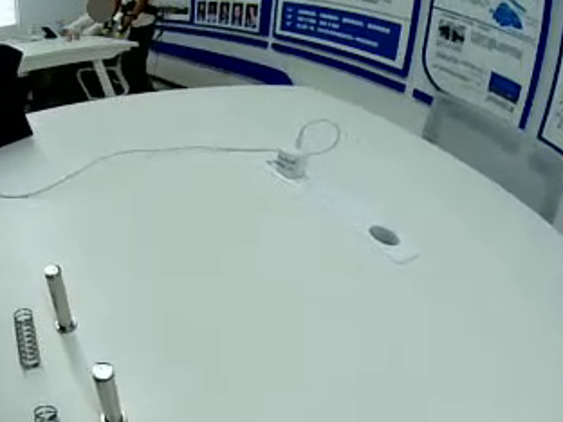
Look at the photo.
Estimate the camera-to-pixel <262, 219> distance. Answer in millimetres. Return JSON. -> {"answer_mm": 435}
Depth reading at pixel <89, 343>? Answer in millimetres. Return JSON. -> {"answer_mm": 238}
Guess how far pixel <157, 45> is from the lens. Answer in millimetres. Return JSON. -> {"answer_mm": 4149}
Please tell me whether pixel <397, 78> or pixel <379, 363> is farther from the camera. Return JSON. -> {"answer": "pixel <397, 78>"}
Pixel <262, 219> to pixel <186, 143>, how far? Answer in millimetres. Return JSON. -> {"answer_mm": 242}
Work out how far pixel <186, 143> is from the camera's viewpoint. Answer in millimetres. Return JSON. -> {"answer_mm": 602}
